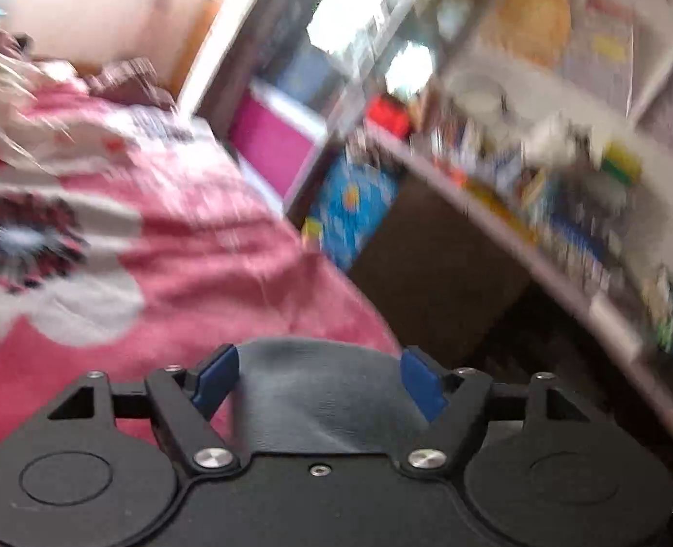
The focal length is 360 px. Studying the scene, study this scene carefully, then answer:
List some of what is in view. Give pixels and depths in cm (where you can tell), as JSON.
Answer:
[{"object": "dark grey garment", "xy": [324, 393]}, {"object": "pink flowered bedspread", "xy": [164, 257], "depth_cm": 27.5}, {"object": "cluttered shelf", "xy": [562, 228]}]

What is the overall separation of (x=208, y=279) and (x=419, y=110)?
3.841 feet

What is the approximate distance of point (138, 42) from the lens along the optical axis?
2.04 metres

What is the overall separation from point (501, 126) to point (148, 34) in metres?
2.55

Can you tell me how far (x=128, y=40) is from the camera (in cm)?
197.7

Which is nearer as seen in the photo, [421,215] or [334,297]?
[334,297]

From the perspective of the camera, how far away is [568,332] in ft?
2.65

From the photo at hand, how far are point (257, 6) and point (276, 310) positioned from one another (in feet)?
5.52

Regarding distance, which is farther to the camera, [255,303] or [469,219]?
[469,219]

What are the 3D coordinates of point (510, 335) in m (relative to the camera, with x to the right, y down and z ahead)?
(0.414, 0.146, 0.784)

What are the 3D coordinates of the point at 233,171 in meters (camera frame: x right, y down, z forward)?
(-0.148, -0.147, 0.496)

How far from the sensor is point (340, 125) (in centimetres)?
128.3

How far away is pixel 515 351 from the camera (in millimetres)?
859

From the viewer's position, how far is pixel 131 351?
0.19m

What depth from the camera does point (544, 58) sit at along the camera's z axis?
101.1 centimetres

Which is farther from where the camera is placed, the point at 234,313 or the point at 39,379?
the point at 234,313

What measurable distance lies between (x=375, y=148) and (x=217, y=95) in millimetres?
931

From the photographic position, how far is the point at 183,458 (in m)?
0.06
